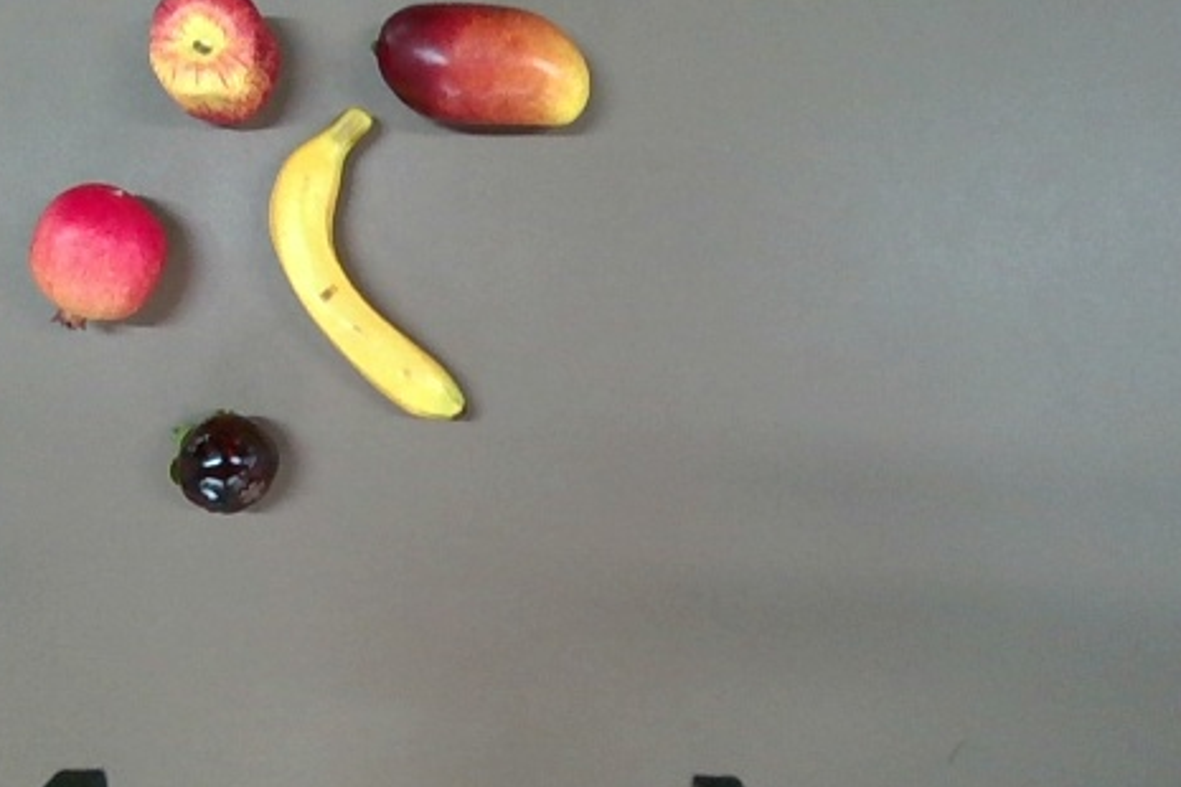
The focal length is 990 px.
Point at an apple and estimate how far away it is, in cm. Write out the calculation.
Pixel: (212, 44)
Edges: (171, 95), (257, 9)
Apparent span = sqrt((257 - 171)^2 + (95 - 9)^2) = 122 px
Actual span: about 6.7 cm
Depth = focal length * actual span / apparent span = 990 * 6.7 / 122 = 54.4 cm
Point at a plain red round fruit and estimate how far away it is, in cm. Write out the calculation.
Pixel: (100, 252)
Edges: (38, 283), (161, 222)
Apparent span = sqrt((161 - 38)^2 + (283 - 222)^2) = 137 px
Actual span: about 7.7 cm
Depth = focal length * actual span / apparent span = 990 * 7.7 / 137 = 55.6 cm
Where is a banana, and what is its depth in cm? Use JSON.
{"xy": [387, 356], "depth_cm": 58.0}
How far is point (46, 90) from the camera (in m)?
0.604
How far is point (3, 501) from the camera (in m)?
0.645
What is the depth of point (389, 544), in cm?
63.3
